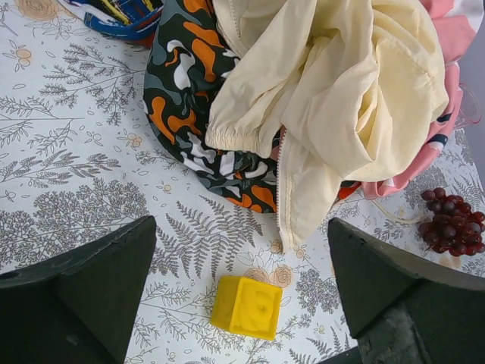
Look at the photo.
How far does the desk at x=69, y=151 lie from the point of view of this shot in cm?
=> 30.7
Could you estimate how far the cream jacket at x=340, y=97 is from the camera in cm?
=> 21.8
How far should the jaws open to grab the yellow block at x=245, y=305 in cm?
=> 7.2
